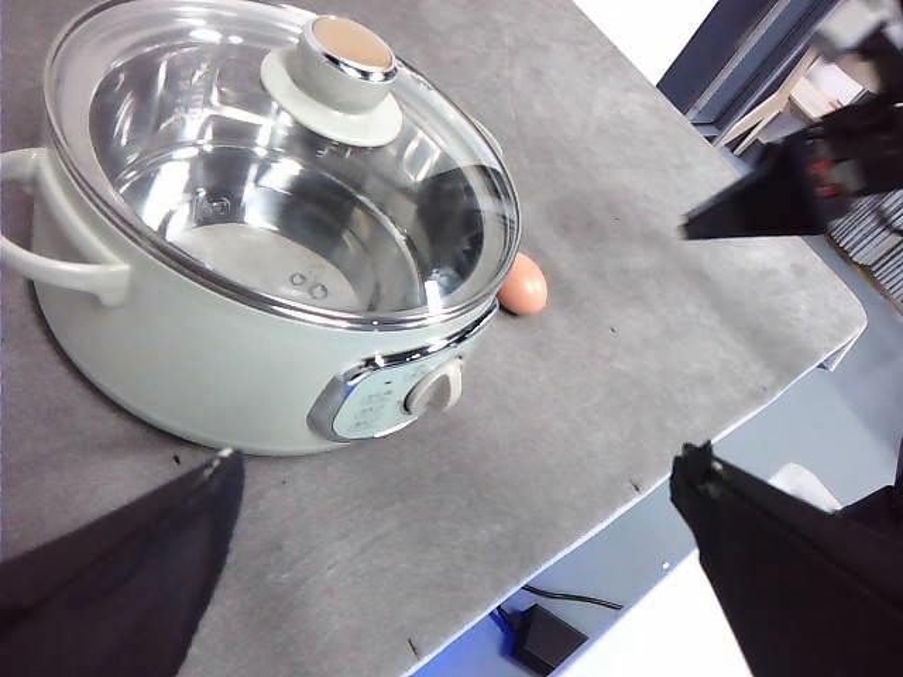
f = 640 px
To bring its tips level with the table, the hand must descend 233 mm.
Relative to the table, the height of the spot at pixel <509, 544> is 0 mm.
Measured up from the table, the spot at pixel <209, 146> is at 73 mm.
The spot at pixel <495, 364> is 0 mm above the table.
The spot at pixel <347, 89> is 185 mm above the table.
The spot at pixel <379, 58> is 196 mm above the table.
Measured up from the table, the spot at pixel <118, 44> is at 136 mm.
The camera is 339 mm above the table.
